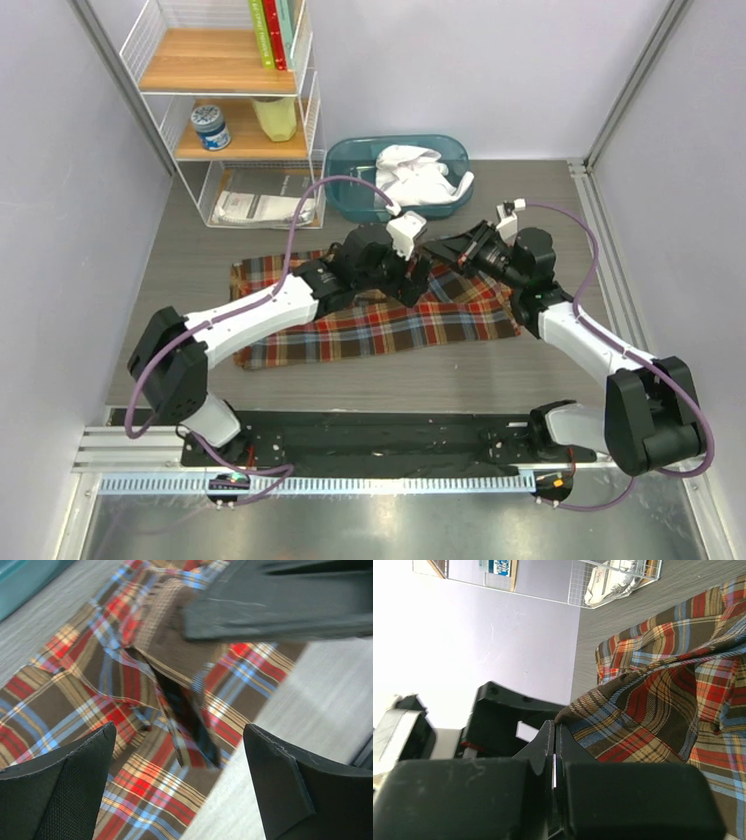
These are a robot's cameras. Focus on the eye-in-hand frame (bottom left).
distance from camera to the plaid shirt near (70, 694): 0.283 meters
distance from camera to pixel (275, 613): 0.082 meters
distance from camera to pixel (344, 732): 0.342 meters
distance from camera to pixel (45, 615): 0.309 meters
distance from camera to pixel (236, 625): 0.084 meters
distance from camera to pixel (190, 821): 0.283 meters
